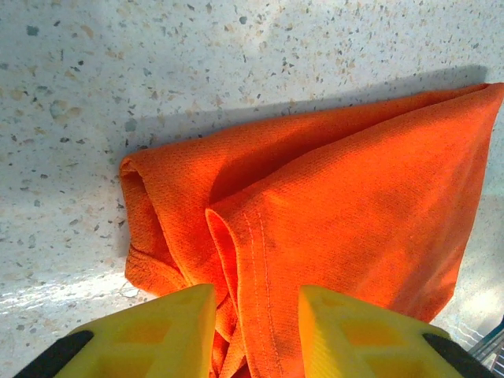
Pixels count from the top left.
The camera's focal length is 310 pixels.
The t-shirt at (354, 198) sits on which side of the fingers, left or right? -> right
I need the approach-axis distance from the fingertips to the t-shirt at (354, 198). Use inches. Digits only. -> 3.0
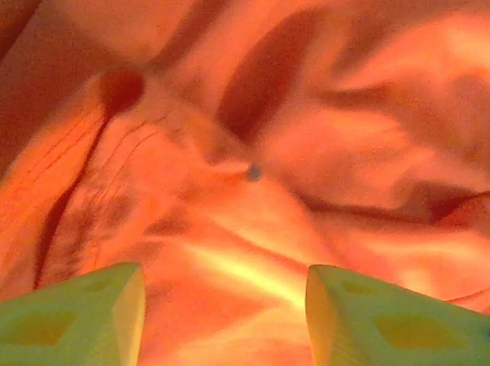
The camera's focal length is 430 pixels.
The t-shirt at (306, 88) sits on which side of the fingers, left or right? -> right
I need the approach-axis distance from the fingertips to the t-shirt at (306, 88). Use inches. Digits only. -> 4.0
